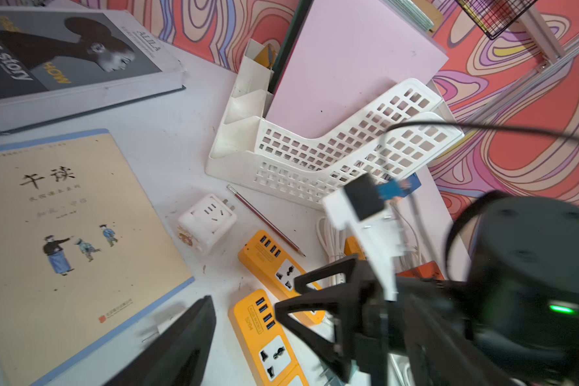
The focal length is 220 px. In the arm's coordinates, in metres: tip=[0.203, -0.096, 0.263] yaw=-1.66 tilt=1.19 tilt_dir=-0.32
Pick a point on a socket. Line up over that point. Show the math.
Socket: at (267, 350)
Spot straight below the gripper: (205, 348)
Error right in the picture ≈ 0.070 m
Error up in the picture ≈ -0.001 m
Picture right, in the arm's axes = (cos(yaw), sin(yaw)) = (cos(-1.66), sin(-1.66)) = (-0.089, -0.996)
Picture up, in the arm's axes = (-sin(yaw), cos(yaw)) = (0.996, -0.089)
Move = error right × picture right + error up × picture up = 0.070 × (-0.089, -0.996) + (-0.001) × (0.996, -0.089) = (-0.007, -0.070) m
Target = tip + move = (0.203, -0.096) + (-0.007, -0.070) = (0.196, -0.166) m
Distance to move = √((-0.007)² + (-0.070)²) = 0.070 m
Lined up to begin with (within 0.02 m)? 0.070 ≥ 0.02, so no
